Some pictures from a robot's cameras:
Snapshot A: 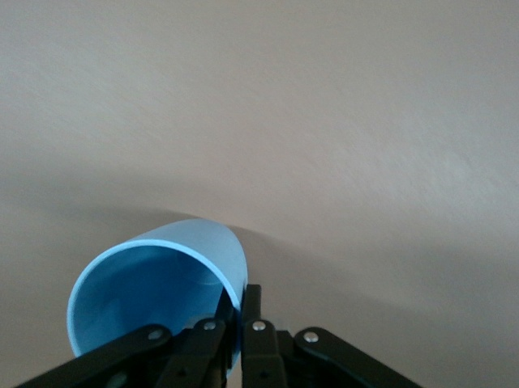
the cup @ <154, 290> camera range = 19.4 centimetres.
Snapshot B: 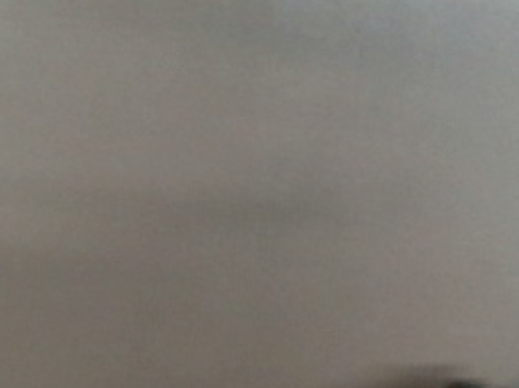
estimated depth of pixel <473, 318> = 48.5 centimetres.
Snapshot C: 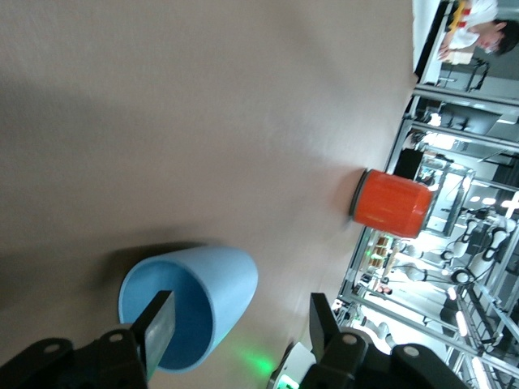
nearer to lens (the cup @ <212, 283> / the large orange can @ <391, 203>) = The cup.
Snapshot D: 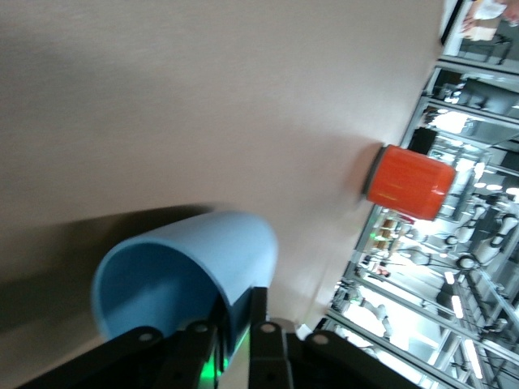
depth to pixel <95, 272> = 15.9 centimetres.
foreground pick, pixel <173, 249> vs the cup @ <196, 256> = The cup @ <196, 256>.
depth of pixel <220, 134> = 20.7 centimetres.
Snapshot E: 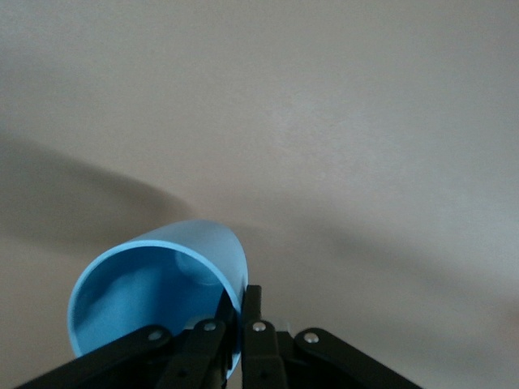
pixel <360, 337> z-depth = 39.5 centimetres.
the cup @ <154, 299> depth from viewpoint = 18.8 centimetres.
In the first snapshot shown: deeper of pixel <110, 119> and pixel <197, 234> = Pixel <110, 119>.
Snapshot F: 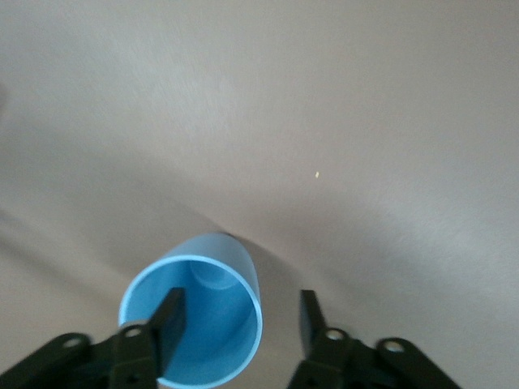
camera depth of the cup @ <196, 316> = 24.5 centimetres.
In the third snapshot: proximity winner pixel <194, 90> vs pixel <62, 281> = Pixel <62, 281>.
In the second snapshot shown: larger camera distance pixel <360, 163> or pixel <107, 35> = Pixel <360, 163>.
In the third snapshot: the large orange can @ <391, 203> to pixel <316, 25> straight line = 67.7 centimetres.
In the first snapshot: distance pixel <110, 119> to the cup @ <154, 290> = 14.3 centimetres.
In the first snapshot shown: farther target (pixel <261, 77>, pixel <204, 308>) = Pixel <261, 77>.
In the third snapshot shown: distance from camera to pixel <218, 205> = 29.7 centimetres.
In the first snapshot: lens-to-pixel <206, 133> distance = 25.0 centimetres.
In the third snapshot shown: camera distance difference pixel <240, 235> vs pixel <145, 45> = 18.6 centimetres.
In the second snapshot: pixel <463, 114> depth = 42.6 centimetres.
